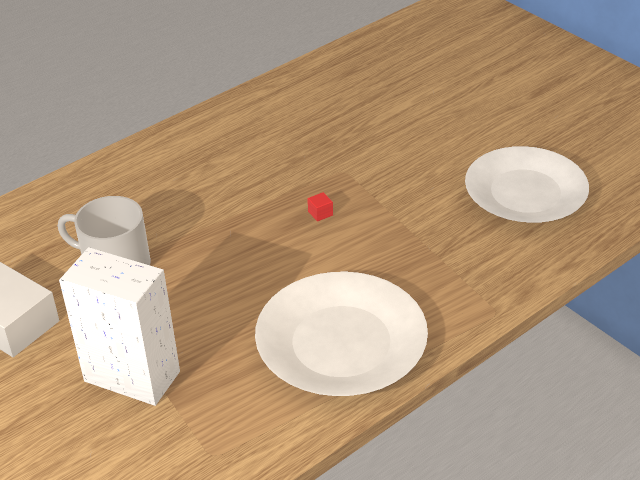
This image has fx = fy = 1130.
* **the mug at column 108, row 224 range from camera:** 1.55 metres
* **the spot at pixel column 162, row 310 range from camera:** 1.30 metres
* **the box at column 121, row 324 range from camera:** 1.27 metres
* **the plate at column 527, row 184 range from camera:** 1.64 metres
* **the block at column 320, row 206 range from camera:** 1.58 metres
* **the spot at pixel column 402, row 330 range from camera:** 1.42 metres
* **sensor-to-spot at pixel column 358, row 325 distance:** 1.44 metres
